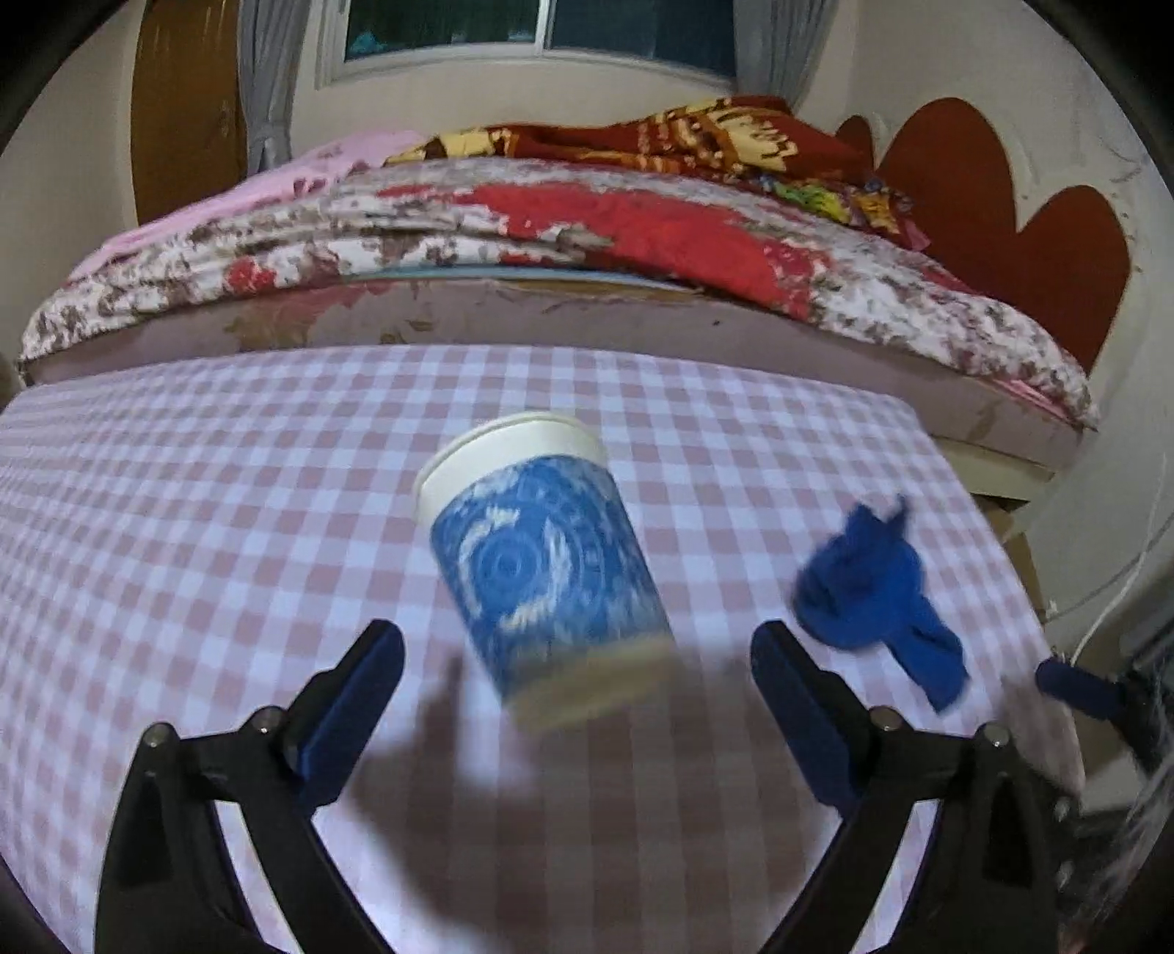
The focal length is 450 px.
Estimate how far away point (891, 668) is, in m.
0.150
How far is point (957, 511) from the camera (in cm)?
22.4
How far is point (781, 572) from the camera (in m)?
0.185
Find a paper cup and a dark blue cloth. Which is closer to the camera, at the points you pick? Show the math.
Paper cup: pixel (536, 548), depth ≈ 11.5 cm
Dark blue cloth: pixel (858, 594), depth ≈ 13.5 cm
Depths: 11.5 < 13.5
Closer to the camera: paper cup
